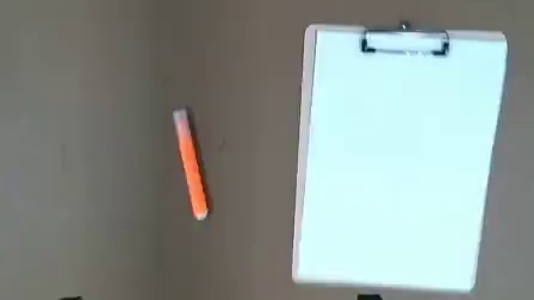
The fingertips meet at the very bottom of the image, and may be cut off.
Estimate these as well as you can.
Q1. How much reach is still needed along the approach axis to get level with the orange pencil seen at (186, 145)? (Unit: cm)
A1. 39.1

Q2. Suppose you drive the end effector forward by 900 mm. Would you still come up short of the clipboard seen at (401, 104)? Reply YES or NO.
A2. NO

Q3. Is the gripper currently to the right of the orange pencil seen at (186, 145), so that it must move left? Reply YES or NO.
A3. YES

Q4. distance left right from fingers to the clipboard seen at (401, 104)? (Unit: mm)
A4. right by 179

